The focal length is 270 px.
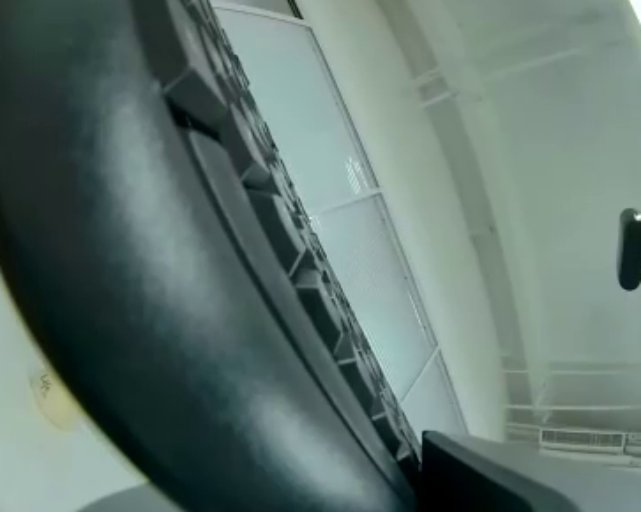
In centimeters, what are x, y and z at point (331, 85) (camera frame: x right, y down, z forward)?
(2.4, -93.3, 139.2)

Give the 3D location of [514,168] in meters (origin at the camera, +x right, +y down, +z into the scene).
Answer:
(1.300, -0.667, 1.537)

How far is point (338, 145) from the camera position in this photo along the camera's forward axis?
1.34m

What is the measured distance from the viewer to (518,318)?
1.82 metres

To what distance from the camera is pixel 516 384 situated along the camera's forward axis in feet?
6.46

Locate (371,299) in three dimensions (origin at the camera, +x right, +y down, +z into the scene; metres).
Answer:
(0.246, 0.210, 1.275)

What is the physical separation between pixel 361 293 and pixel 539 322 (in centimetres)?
169.8

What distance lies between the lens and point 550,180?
4.538 feet

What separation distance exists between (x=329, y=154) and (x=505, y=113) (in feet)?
4.18

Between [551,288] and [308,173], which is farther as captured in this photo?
[551,288]

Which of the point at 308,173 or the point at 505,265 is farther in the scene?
the point at 505,265

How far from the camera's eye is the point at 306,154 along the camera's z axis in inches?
47.24

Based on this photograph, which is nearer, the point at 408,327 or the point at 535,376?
the point at 408,327

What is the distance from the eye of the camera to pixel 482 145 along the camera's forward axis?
1649mm

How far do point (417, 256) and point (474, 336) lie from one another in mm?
932

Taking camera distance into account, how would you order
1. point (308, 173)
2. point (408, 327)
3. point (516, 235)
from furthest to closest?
point (516, 235) → point (408, 327) → point (308, 173)

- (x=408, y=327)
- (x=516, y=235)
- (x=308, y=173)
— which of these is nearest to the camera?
(x=308, y=173)

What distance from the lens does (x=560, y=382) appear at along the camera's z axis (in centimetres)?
160.8

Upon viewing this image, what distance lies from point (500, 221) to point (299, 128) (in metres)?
1.55

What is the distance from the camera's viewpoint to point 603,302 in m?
1.27

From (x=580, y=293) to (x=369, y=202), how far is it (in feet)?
5.67

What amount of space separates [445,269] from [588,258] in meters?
1.08

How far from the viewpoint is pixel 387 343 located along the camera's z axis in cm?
127.0
